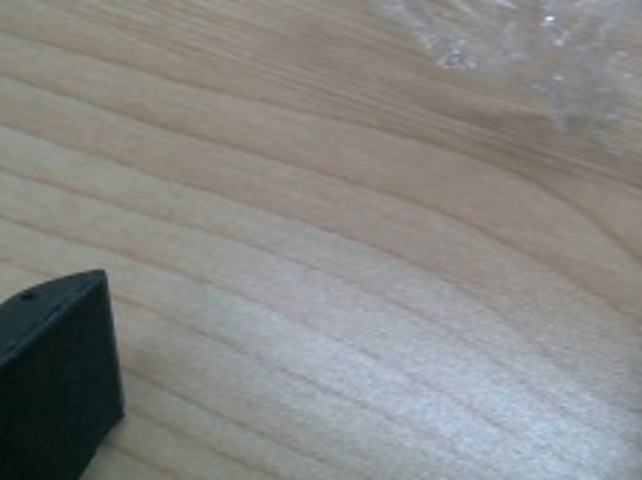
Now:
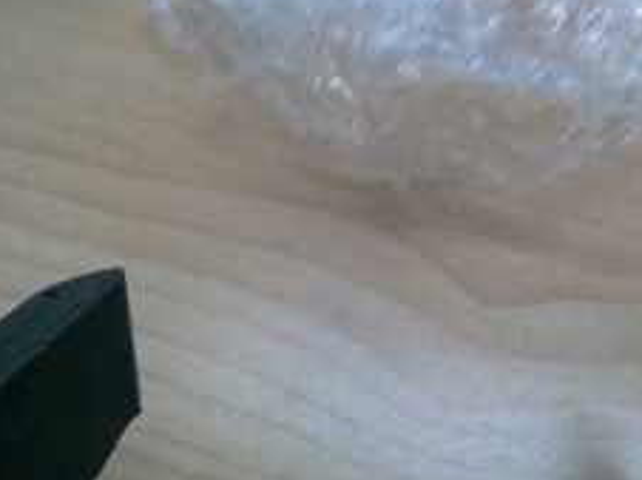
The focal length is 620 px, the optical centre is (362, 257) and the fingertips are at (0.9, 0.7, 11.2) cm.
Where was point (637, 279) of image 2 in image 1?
out of view
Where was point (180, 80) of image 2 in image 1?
out of view
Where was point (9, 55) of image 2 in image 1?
out of view
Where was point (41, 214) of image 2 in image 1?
[84, 130]
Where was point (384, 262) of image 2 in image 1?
[528, 218]
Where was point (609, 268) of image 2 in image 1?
out of view
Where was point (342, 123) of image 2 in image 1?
[480, 37]
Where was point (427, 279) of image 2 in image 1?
[583, 243]
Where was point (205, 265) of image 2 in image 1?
[297, 207]
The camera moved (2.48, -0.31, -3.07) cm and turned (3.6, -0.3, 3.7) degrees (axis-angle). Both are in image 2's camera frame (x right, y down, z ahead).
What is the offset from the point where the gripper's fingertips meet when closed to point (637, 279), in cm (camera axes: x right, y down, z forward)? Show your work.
Same point in image 1: out of view, so can't triangulate
Depth by eye ~ 13.6 cm
Right of the camera = (x - centre x) * depth / focal length = (637 - 362) * 13.6 / 620 = 6.0 cm
Down from the camera = (y - centre y) * depth / focal length = (279 - 257) * 13.6 / 620 = 0.5 cm
From the fingertips = (right, down, depth) - fingertips = (6.0, 0.5, 13.6) - (0.9, 0.7, 11.2) = (5.1, -0.2, 2.4) cm
Is that point where the fingertips would close? no
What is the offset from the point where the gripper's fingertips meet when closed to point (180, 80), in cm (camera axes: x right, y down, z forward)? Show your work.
Same point in image 1: out of view, so can't triangulate
Depth by eye ~ 17.3 cm
Right of the camera = (x - centre x) * depth / focal length = (180 - 362) * 17.3 / 620 = -5.1 cm
Down from the camera = (y - centre y) * depth / focal length = (80 - 257) * 17.3 / 620 = -4.9 cm
From the fingertips = (right, down, depth) - fingertips = (-5.1, -4.9, 17.3) - (0.9, 0.7, 11.2) = (-6.0, -5.6, 6.1) cm
Is that point where the fingertips would close? no
